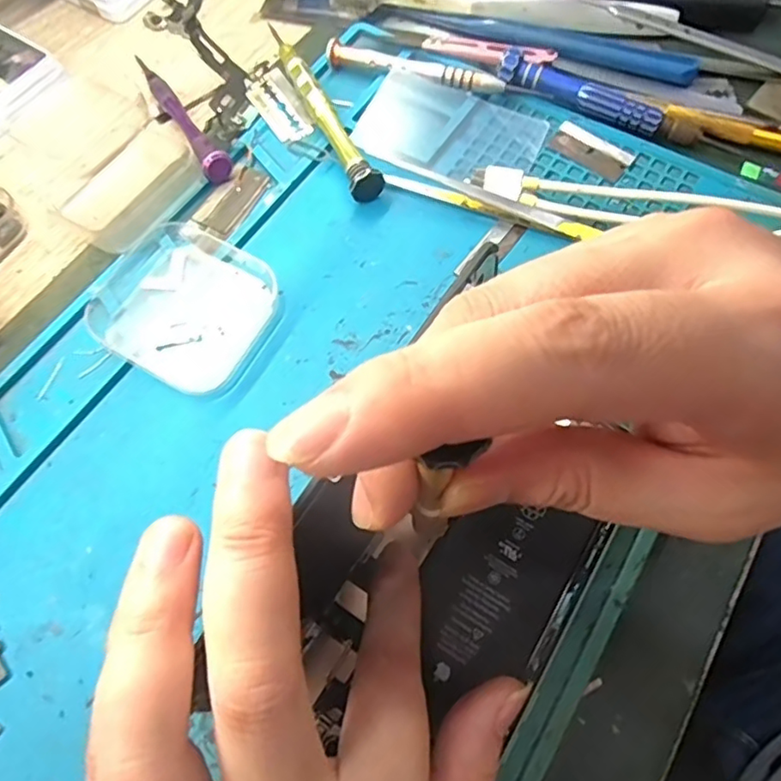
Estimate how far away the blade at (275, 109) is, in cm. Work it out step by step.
Opposite edges: (256, 74), (301, 140)
Real span across the line of sight ≈ 4.0 cm
Span in the image = √((301 − 256)² + (140 − 74)²) = 80 px
Focal length ≈ 590 px
Distance from the camera = focal length × real span ÷ span in the image = 590 × 4.0 ÷ 80 = 29.5 cm
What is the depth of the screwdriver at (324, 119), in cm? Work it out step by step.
Opposite edges: (269, 23), (368, 202)
Real span across the line of sight ≈ 10.0 cm
Span in the image = √((368 − 269)² + (202 − 23)²) = 205 px
Distance from the camera = focal length × real span ÷ span in the image = 590 × 10.0 ÷ 205 = 28.8 cm
